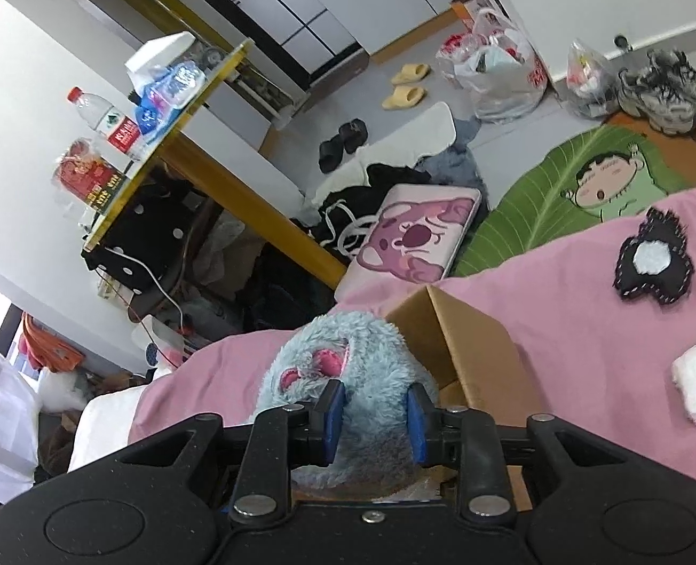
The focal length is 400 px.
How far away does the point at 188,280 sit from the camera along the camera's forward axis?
3.850 feet

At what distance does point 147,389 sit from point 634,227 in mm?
779

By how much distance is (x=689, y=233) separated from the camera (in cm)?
20.2

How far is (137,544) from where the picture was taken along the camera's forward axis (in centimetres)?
4.2

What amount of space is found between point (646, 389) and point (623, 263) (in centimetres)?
8.6

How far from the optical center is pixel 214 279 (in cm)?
148.4

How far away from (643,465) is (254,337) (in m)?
0.485

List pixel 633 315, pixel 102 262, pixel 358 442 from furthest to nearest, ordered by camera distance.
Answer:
pixel 102 262 → pixel 633 315 → pixel 358 442

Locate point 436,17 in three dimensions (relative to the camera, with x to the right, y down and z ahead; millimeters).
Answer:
(475, -1507, 1854)

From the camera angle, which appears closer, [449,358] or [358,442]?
[358,442]

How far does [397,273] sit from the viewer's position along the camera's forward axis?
946 millimetres

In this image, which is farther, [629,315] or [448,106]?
[448,106]

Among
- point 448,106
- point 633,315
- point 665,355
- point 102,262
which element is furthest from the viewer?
point 448,106

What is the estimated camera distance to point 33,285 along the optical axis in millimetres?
1118

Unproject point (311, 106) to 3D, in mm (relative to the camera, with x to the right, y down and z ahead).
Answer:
(-263, -1204, 2545)

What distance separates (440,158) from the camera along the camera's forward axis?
123.5 cm

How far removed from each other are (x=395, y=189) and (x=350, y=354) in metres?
1.050

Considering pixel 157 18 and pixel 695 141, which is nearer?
pixel 695 141

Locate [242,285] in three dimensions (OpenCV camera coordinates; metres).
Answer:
(-0.389, 0.008, 1.429)

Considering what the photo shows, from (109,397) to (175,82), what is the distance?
79.8cm

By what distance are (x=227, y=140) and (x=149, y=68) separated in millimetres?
985

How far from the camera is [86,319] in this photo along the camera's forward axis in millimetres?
1264

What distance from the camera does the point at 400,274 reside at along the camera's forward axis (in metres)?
0.943
